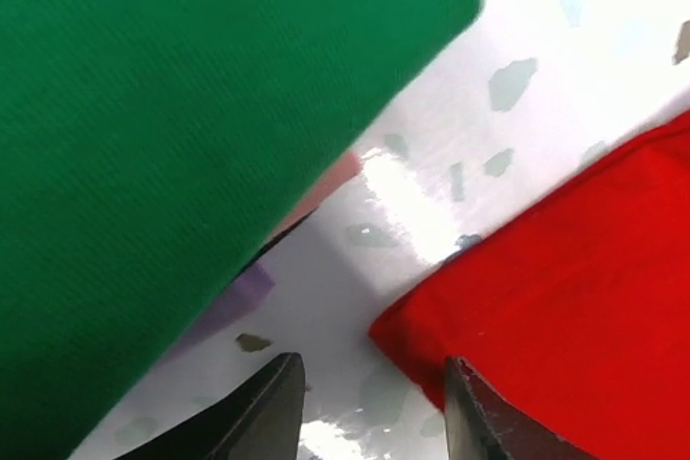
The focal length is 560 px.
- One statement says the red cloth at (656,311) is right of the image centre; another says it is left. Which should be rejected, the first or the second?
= the second
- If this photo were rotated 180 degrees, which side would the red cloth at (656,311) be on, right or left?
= left
